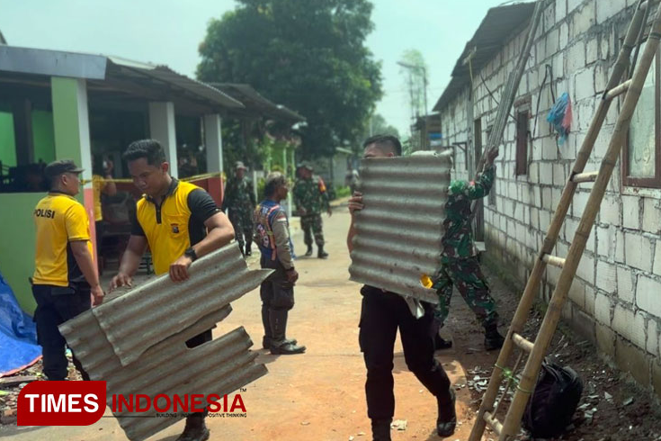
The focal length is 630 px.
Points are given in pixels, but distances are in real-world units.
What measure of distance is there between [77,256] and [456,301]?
459cm

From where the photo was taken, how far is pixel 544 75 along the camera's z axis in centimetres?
583

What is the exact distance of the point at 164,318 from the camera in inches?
130

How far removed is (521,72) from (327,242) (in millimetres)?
8951

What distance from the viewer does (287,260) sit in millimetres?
5634

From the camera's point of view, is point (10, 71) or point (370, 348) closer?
point (370, 348)

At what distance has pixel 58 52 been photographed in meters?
6.93

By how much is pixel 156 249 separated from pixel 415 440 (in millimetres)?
1931

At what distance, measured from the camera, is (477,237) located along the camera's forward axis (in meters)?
10.1

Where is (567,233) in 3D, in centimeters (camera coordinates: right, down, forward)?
(192, 11, 509)

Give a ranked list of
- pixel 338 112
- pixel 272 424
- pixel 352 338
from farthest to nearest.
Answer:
pixel 338 112 > pixel 352 338 > pixel 272 424

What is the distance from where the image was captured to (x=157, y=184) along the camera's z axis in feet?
12.1

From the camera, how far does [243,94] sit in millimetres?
13485

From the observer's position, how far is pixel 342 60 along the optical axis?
2488 cm

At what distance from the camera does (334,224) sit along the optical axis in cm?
1894

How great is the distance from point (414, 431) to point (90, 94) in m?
8.68

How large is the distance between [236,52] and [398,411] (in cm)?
2244

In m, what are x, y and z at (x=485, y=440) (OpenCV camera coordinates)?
(0.91, 1.30, 3.71)

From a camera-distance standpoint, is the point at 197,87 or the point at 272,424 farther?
the point at 197,87

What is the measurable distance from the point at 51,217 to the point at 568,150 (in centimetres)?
400

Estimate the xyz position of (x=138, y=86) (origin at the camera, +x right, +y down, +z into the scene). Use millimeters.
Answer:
(-2934, -2045, 9628)

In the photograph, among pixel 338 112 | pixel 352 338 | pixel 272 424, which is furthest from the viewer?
pixel 338 112
